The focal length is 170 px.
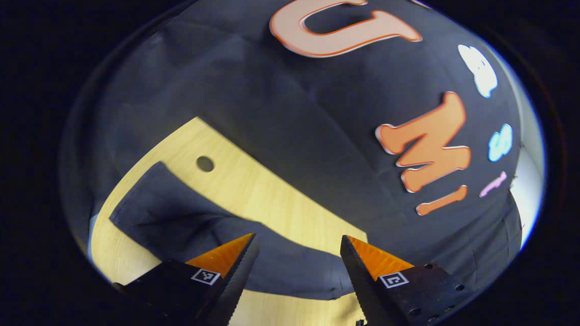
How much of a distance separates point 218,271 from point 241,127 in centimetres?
53.7

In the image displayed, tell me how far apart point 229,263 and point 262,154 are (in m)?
0.545

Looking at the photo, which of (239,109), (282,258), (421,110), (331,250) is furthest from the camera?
(331,250)

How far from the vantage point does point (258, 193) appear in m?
0.559

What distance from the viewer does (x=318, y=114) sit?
1.432ft

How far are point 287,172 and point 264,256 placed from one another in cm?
37.9

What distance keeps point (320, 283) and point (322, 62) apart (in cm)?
74.7

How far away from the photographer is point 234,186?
0.504m

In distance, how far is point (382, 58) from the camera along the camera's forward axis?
258 mm

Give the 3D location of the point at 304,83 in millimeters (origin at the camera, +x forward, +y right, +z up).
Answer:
(383, 35, 242)

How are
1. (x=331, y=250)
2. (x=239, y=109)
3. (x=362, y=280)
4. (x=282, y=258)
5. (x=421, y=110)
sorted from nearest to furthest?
(x=362, y=280) < (x=421, y=110) < (x=282, y=258) < (x=239, y=109) < (x=331, y=250)

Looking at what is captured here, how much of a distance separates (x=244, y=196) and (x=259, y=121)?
0.281m

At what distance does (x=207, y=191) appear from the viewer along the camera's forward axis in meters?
0.414

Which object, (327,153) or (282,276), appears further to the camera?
(327,153)

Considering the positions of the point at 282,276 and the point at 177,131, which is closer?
the point at 282,276

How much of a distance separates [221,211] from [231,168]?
0.193 m

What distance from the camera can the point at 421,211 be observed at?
0.582m

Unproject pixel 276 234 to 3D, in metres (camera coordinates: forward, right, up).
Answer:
(0.474, -0.046, -0.259)

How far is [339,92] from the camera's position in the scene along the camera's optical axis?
36.9cm

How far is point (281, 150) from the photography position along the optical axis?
1.894 ft

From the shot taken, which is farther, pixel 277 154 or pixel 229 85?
pixel 277 154

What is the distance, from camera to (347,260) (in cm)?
10.8

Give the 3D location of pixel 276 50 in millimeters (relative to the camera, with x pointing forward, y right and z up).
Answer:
(336, -43, 343)
